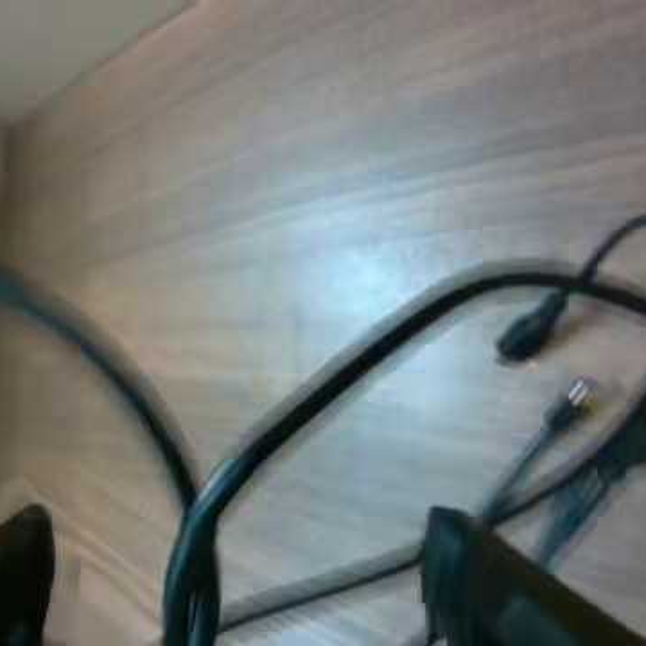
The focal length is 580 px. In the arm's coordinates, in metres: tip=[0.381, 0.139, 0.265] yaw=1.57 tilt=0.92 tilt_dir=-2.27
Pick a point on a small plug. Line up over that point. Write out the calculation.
Small plug: pixel (523, 341)
Spot straight below the gripper: (642, 440)
Error right in the image: about -0.055 m
Error up in the image: about 0.051 m
Image right, in the arm's axes = (cos(yaw), sin(yaw)) = (cos(1.57), sin(1.57)) = (0.001, 1.000)
Image up, in the arm's axes = (-sin(yaw), cos(yaw)) = (-1.000, 0.001)
Move = error right * image right + error up * image up = -0.055 * (0.001, 1.000) + 0.051 * (-1.000, 0.001) = (-0.051, -0.055) m
Target = tip + move = (0.381, 0.139) + (-0.051, -0.055) = (0.330, 0.084) m
Length of the move = sqrt((-0.051)^2 + (-0.055)^2) = 0.075 m
Lined up to begin with (within 0.02 m)? 0.075 >= 0.02, so no
